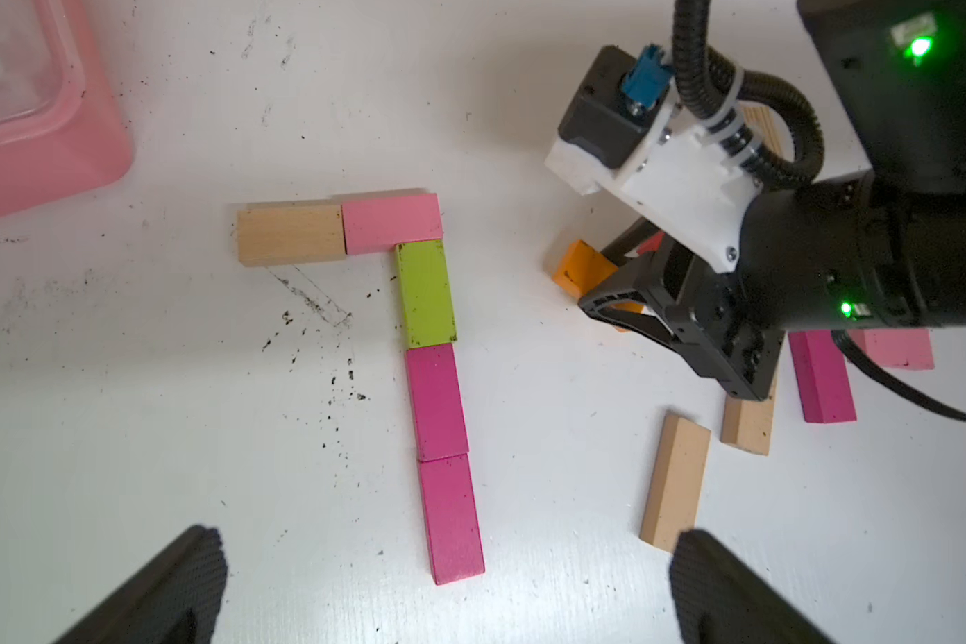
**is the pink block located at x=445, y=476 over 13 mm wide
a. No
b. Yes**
b

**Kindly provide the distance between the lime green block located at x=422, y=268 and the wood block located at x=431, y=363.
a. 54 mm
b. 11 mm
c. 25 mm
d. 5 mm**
a

